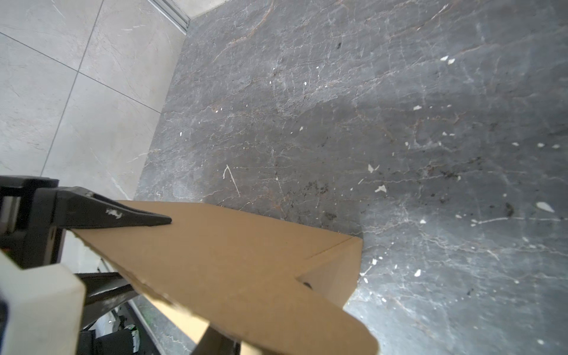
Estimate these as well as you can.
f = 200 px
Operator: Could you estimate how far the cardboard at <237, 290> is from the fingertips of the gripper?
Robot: 2.1 centimetres.
